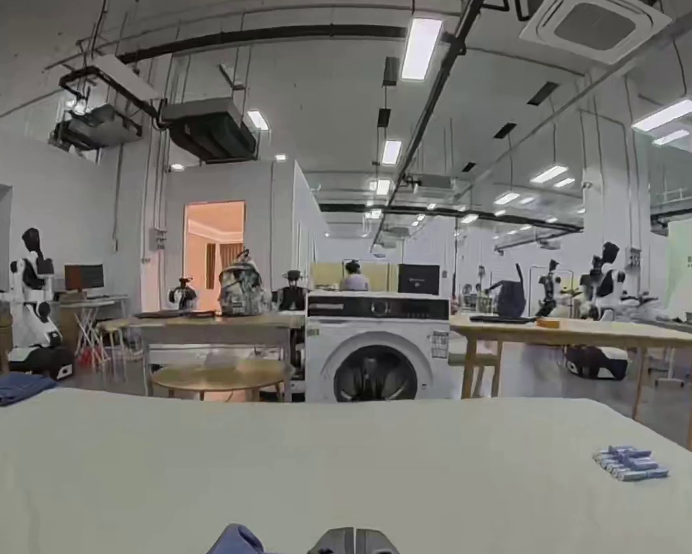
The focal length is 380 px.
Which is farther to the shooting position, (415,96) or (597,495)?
(415,96)

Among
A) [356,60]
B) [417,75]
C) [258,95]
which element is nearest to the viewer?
[417,75]

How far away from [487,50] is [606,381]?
18.497 ft

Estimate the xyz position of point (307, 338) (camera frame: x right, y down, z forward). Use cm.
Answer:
(-15.4, 24.5, 151.2)

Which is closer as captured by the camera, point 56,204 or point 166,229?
point 56,204

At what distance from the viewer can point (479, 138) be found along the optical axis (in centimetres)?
889.7

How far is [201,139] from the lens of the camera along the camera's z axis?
5.529 metres

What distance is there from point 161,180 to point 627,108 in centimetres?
853.7

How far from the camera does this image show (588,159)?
6093 millimetres

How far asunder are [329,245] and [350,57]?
4144 mm

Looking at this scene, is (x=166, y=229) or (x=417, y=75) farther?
(x=166, y=229)

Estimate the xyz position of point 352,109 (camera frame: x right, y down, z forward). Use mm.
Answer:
(141, -3978, 8622)

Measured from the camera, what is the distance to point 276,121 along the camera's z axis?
8894 millimetres

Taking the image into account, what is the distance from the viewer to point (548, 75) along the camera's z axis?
6.229m

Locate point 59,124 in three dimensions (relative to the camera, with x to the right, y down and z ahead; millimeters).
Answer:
(-4358, -2639, 4677)

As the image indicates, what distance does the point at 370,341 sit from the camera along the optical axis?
1.505m

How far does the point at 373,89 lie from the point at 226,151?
356.6 cm

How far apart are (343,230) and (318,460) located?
8.372m

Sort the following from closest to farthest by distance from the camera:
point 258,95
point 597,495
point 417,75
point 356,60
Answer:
point 597,495
point 417,75
point 356,60
point 258,95

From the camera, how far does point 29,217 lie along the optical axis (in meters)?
4.071

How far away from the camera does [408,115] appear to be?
8.748 m

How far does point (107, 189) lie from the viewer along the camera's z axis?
5.721 meters

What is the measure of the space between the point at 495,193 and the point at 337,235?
3806 millimetres
